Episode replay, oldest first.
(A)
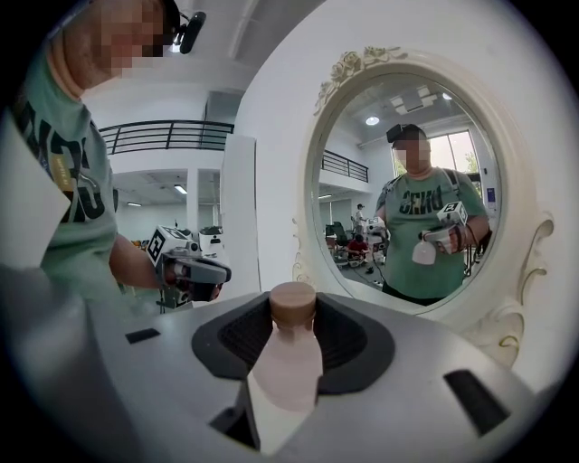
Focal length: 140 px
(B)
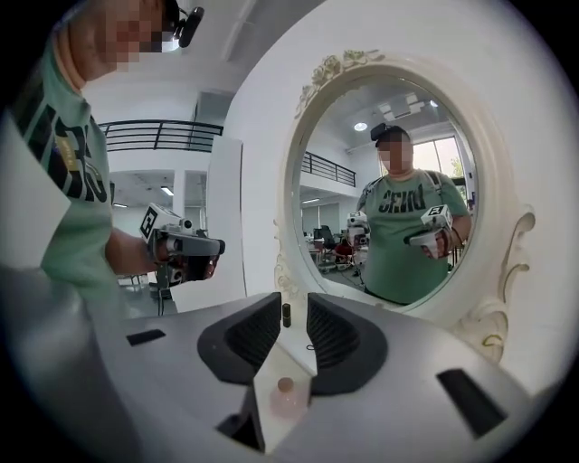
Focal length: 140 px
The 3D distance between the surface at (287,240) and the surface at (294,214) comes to 9.1 cm.
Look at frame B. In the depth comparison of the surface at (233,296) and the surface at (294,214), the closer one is the surface at (294,214).
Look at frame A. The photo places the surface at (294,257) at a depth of 54.7 cm.
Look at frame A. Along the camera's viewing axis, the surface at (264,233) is 94.2 cm out.
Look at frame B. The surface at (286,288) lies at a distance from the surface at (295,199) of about 31.4 cm.
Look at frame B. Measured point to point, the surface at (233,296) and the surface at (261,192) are 94.6 cm apart.
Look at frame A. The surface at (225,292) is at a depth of 102.4 cm.
